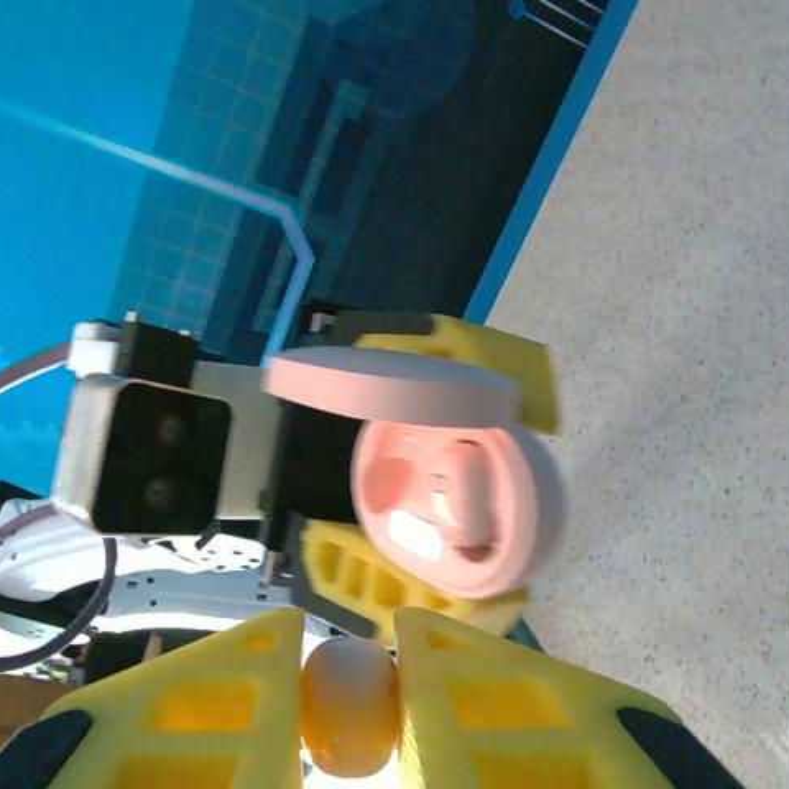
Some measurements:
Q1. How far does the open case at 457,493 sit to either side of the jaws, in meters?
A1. 0.022 m right

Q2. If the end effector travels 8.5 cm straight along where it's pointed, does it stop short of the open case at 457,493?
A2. no

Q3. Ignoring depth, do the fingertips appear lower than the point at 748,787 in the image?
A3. no

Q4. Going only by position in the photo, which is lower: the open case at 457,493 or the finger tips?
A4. the finger tips

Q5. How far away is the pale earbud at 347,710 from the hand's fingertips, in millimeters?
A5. 15 mm

